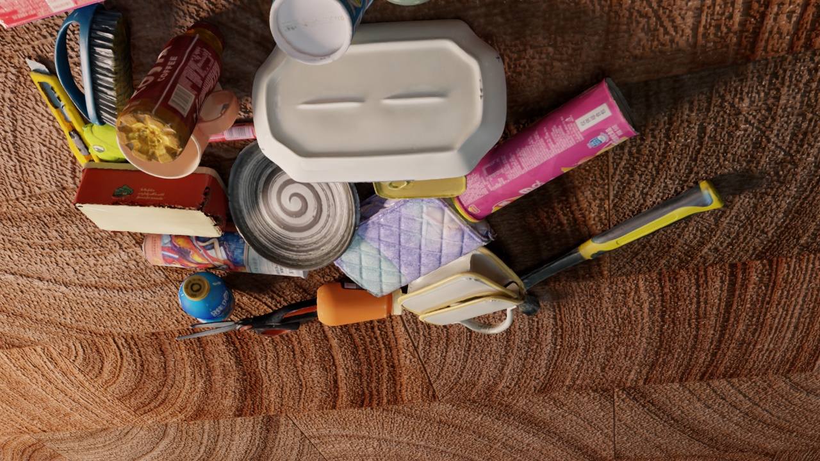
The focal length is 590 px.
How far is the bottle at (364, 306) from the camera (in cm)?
90.0
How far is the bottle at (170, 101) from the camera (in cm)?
55.9
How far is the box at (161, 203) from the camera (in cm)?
73.9
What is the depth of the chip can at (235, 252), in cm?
80.8
